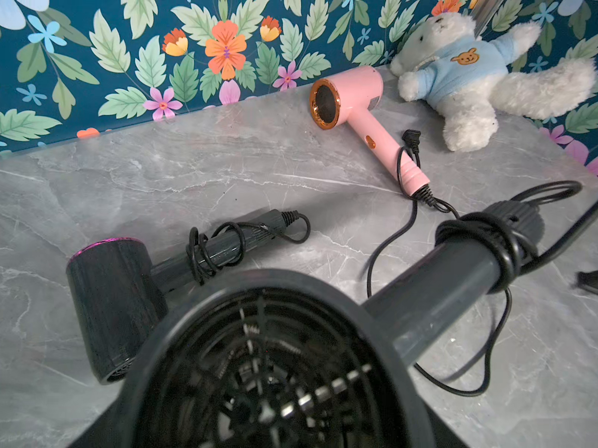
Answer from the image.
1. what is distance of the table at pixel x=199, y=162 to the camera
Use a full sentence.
The table at pixel x=199, y=162 sits 37.9cm from the camera.
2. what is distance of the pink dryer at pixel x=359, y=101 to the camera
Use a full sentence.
The pink dryer at pixel x=359, y=101 sits 42.5cm from the camera.
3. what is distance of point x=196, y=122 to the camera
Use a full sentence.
Point x=196, y=122 sits 41.3cm from the camera.
